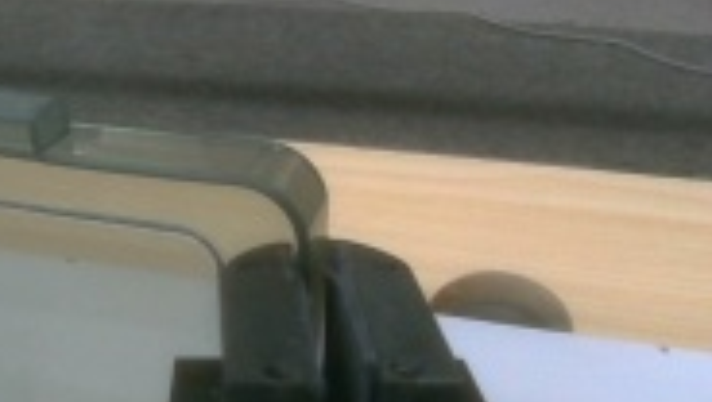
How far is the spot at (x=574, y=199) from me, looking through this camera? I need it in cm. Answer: 34 cm
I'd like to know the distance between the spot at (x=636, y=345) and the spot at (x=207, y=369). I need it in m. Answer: 0.21 m
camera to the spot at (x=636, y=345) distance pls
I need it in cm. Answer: 27 cm
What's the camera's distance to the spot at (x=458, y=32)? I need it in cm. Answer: 154 cm
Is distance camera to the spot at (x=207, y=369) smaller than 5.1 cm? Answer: No
